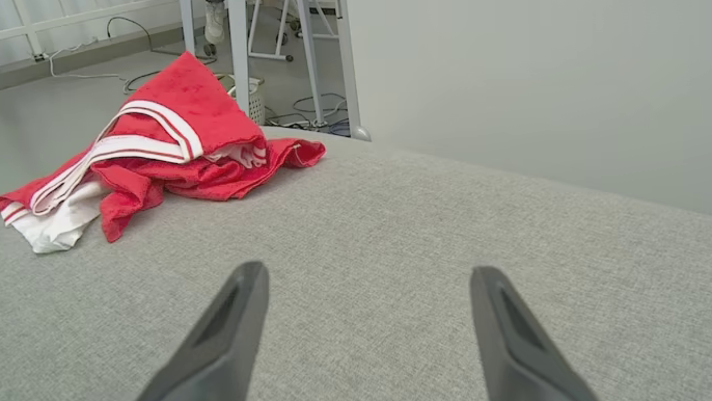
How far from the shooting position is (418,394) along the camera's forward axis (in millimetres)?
224

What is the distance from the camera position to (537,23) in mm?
590

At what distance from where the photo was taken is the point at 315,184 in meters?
0.428

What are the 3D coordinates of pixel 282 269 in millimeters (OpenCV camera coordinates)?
(-47, 45, 322)

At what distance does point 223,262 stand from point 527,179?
0.841ft

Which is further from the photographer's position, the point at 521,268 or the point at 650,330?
the point at 521,268

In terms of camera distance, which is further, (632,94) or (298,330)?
(632,94)

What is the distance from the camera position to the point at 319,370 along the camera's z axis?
0.799 feet

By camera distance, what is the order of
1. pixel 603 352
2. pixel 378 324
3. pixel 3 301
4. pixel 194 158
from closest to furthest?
pixel 603 352, pixel 378 324, pixel 3 301, pixel 194 158

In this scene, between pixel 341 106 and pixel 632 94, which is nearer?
pixel 632 94

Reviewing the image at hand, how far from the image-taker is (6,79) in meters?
2.735

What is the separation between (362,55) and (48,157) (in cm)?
148.3

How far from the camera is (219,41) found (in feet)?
8.885

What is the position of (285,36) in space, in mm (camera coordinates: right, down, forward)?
(-364, -848, 2698)

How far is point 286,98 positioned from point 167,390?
6.226 feet

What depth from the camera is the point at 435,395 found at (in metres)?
0.222

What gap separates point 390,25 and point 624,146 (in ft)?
1.174

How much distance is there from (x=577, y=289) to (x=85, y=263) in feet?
1.083

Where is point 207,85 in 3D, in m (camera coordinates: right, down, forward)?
(-0.137, -0.105, 0.475)

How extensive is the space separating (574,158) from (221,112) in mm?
420

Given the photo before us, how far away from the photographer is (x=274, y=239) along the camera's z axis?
35.6 centimetres

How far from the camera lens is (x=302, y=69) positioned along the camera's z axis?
2270mm

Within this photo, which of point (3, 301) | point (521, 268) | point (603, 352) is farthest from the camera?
point (3, 301)
